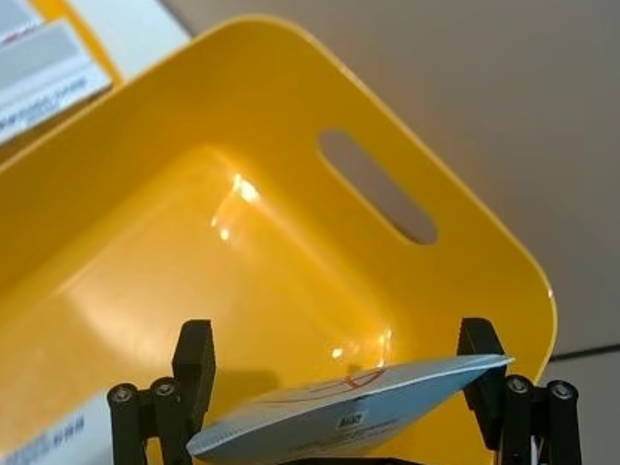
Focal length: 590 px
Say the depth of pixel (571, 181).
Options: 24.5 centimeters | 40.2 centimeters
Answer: 24.5 centimeters
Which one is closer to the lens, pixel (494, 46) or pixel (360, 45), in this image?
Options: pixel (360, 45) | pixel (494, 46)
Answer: pixel (494, 46)
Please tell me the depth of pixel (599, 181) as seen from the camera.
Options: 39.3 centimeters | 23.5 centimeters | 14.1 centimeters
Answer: 23.5 centimeters
